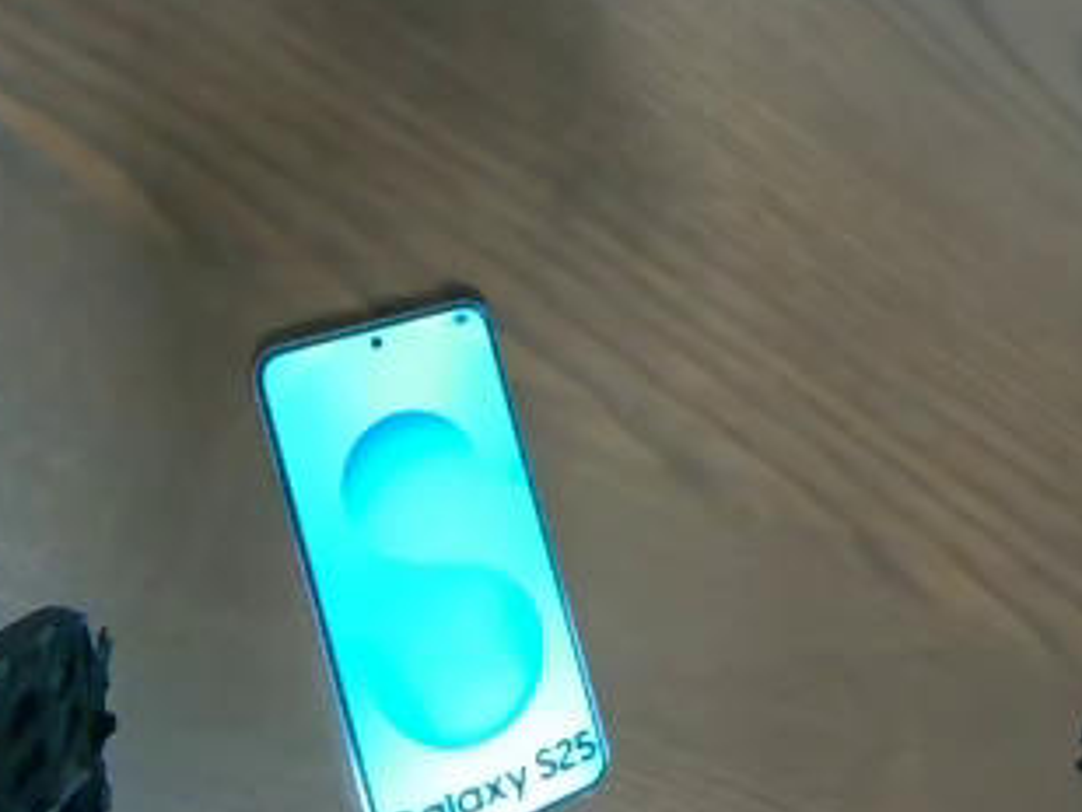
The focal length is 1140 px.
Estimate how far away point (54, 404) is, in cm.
28.7
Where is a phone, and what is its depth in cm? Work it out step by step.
Location: (432, 572)
Edge pixels: (317, 612), (550, 549)
Size in pixels = √((550 − 317)² + (612 − 549)²) = 241 px
Actual size ≈ 6.7 cm
Depth = focal length × actual size / size in pixels = 1140 × 6.7 / 241 = 31.7 cm
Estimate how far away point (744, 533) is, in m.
0.373
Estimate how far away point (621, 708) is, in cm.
34.4
